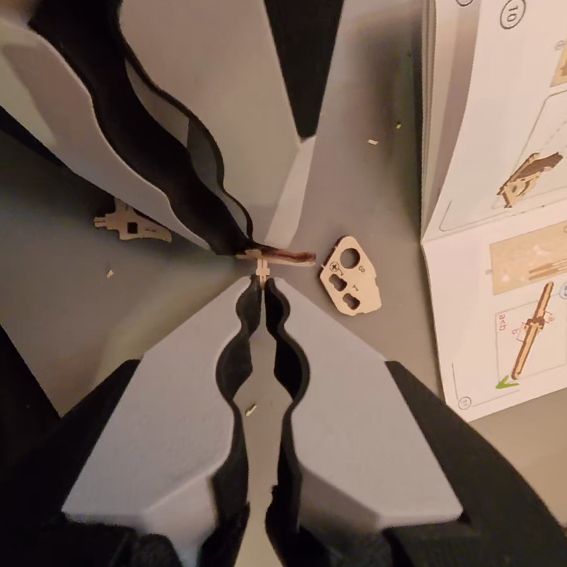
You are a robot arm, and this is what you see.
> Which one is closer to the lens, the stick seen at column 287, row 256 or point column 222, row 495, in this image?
Point column 222, row 495
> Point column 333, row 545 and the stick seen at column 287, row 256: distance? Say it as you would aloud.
Four inches
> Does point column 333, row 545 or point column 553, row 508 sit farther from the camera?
Point column 553, row 508
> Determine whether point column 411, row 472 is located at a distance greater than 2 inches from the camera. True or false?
True
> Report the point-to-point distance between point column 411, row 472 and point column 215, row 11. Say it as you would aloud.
Three inches
